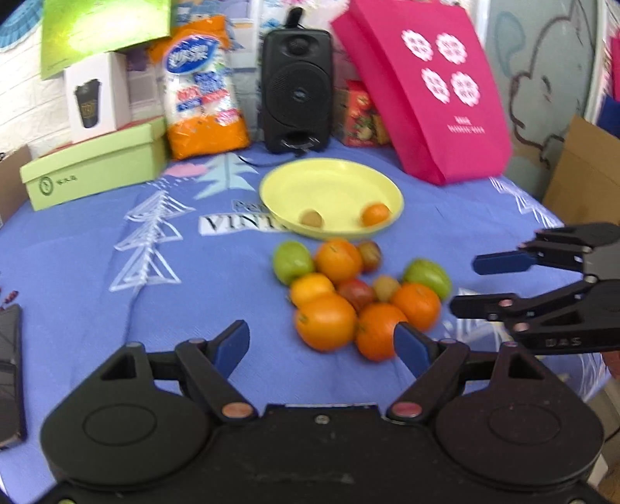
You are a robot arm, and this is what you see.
Question: What's the depth of pixel <82, 326> in this frame? Use a full sentence.
Answer: From the lens, pixel <82, 326> is about 196 mm away.

Question: depth of pixel <524, 293>
Use a full sentence.
Answer: In camera coordinates, pixel <524, 293> has a depth of 248 mm.

Question: Range to pixel <78, 200>? Use a full sentence.
Answer: The z-distance from the camera to pixel <78, 200> is 376 mm.

Question: camera to pixel <541, 164> distance pls
Use a full sentence.
Answer: The camera depth at pixel <541, 164> is 962 mm.

Question: Tell me how far it is between pixel <218, 288> and pixel <78, 200>. Use a full sentence.
Answer: The distance separating pixel <218, 288> and pixel <78, 200> is roughly 382 mm.

Question: From the camera, how far is pixel <218, 288>? Use a full sentence.
Answer: Looking through the camera, pixel <218, 288> is about 257 mm away.

